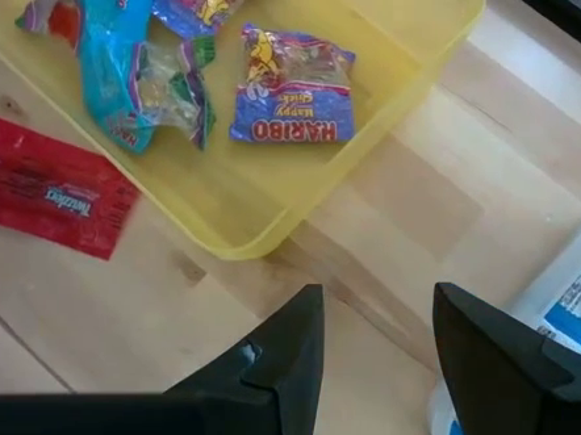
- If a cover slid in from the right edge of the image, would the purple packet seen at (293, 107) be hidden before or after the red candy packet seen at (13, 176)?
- before
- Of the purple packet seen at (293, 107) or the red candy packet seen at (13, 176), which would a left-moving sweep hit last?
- the red candy packet
